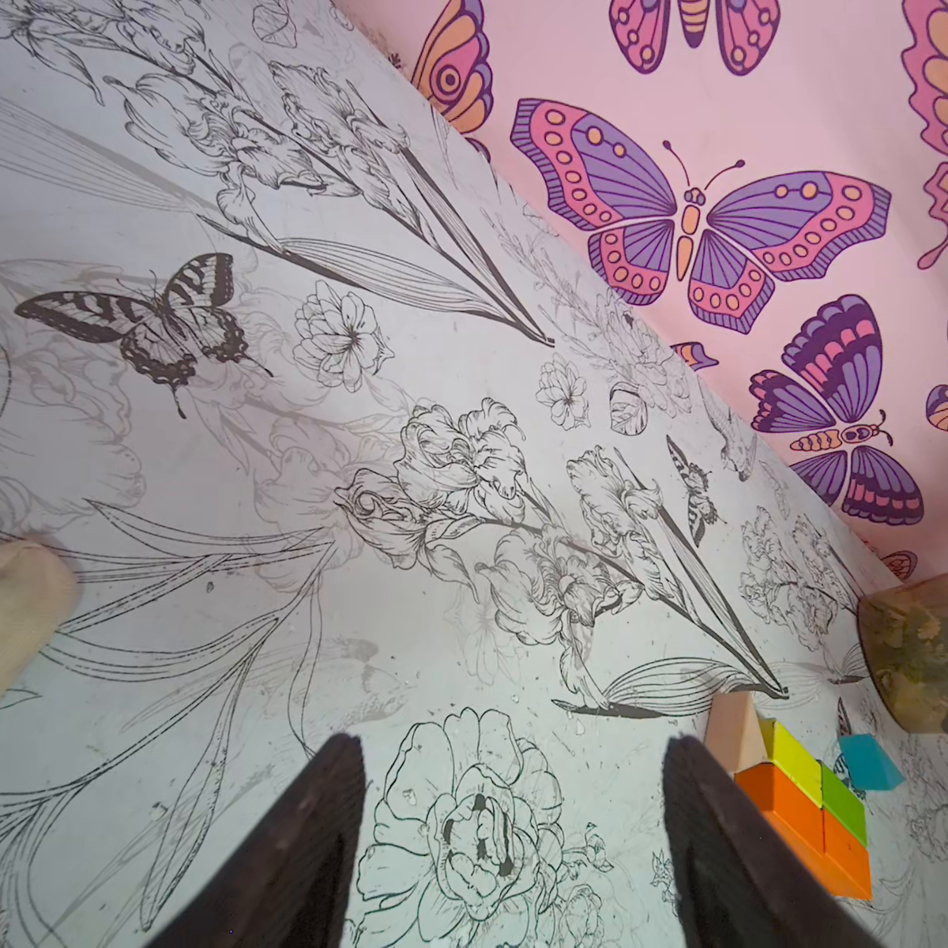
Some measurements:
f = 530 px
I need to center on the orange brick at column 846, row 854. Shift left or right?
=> Right.
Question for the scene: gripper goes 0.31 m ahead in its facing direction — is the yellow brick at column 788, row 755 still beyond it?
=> No.
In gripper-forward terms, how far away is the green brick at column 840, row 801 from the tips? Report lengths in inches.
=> 7.0 in.
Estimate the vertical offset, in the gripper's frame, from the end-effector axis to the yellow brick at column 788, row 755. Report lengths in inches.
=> 9.6 in down.
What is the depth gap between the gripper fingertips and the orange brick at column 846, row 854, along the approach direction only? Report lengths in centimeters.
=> 14.9 cm.
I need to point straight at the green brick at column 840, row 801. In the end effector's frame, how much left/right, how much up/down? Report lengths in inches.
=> 9.2 in to the right / 11.4 in down.
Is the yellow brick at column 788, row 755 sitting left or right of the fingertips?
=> Right.
